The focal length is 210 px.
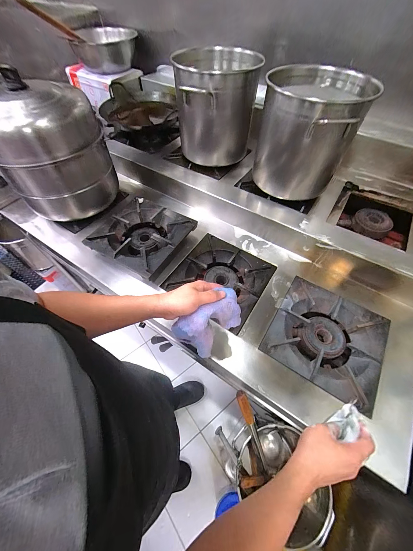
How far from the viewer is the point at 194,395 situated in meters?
1.272

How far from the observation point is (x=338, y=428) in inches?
14.51

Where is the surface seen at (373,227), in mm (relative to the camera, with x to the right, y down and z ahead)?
(612, -176, 782)

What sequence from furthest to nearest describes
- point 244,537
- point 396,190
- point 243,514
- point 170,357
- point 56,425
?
point 170,357 > point 396,190 > point 243,514 > point 244,537 > point 56,425

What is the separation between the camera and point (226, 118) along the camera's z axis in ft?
2.777

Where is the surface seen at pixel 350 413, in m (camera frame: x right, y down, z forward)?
(0.270, 0.259, 0.400)

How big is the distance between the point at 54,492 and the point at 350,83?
1.002m

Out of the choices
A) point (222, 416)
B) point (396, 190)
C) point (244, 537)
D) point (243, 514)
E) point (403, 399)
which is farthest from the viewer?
point (222, 416)

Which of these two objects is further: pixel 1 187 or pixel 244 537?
pixel 1 187

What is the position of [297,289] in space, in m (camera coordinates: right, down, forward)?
(0.305, 0.047, 0.717)

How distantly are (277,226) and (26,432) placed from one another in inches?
31.04

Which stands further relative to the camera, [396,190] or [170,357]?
[170,357]

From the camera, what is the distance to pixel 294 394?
55.3 cm

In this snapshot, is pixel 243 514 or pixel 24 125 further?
pixel 24 125

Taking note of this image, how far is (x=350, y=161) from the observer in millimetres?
913

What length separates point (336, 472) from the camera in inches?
12.64

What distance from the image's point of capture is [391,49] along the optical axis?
2.521ft

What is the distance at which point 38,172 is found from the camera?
667 millimetres

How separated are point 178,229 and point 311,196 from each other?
0.494 metres

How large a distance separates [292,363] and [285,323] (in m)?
0.114

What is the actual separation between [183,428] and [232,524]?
107.5 cm

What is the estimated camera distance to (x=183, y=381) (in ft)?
4.309

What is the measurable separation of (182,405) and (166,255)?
97.5cm
